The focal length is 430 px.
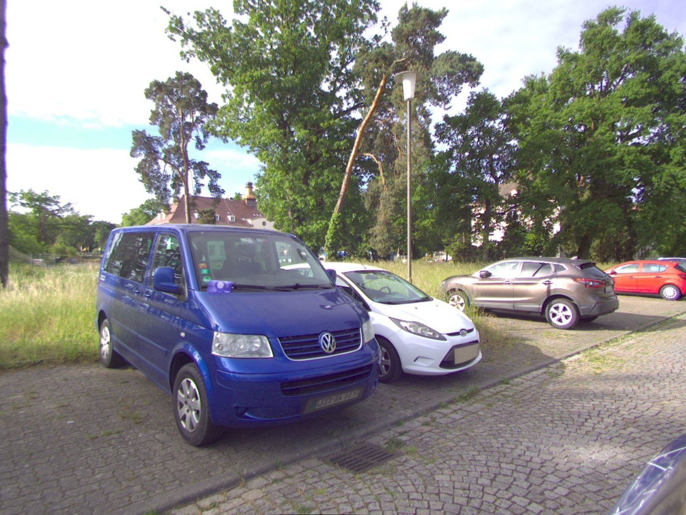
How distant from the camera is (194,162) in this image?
4753cm

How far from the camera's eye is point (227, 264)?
535 centimetres

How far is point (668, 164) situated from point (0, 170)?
50845 millimetres

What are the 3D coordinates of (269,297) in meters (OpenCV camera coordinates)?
(-0.67, 0.34, 3.79)

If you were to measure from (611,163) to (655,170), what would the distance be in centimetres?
370

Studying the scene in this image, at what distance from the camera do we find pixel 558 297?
33.7ft

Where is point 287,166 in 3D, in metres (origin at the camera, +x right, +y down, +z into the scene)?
(-4.75, -7.32, 35.43)

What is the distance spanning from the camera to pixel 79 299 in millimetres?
7816

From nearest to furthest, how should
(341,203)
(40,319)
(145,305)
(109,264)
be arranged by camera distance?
1. (145,305)
2. (109,264)
3. (40,319)
4. (341,203)

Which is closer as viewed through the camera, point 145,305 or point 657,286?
point 145,305

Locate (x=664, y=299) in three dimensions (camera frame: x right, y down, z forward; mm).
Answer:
(11811, 1489, 16411)

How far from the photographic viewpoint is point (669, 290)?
17.2 m

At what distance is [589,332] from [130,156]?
46685mm

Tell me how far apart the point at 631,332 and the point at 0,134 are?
1769 centimetres

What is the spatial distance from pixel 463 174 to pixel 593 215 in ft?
48.0

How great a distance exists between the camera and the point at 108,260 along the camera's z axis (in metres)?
6.11

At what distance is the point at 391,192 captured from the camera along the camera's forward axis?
3242cm

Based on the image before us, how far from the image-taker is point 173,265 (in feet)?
12.6

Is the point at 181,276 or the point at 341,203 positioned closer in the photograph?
the point at 181,276

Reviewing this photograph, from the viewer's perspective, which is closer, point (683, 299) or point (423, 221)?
point (683, 299)

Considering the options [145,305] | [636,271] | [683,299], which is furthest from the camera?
[636,271]

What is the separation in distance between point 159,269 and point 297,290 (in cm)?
128

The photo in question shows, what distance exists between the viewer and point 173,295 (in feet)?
13.1
